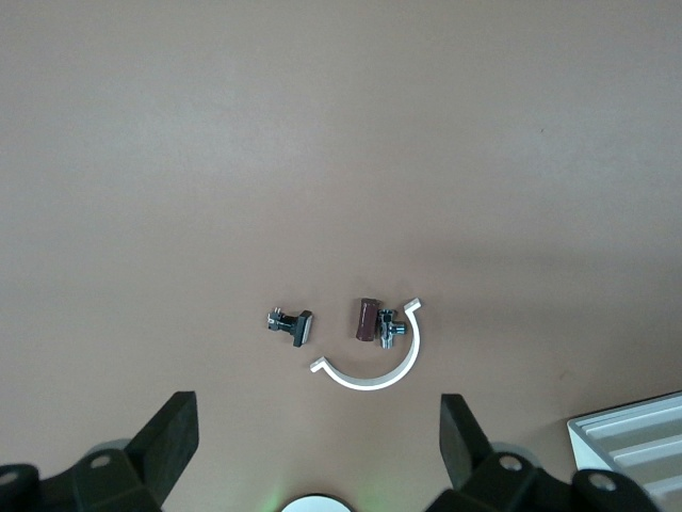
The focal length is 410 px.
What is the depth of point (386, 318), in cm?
62.8
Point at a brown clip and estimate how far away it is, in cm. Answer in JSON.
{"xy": [369, 319], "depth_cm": 62.4}
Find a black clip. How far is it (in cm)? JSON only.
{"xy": [291, 323], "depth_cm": 63.3}
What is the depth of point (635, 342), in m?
0.652
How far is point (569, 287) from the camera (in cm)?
63.5
